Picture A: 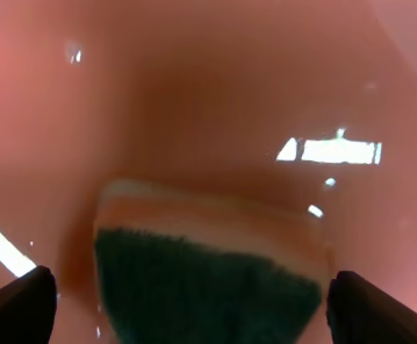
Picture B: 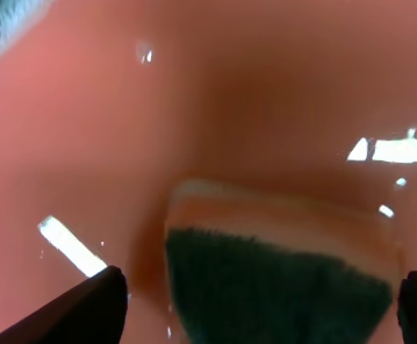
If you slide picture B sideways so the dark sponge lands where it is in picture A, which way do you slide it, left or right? Left.
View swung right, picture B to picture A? Yes.
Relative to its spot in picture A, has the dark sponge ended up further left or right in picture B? Right.
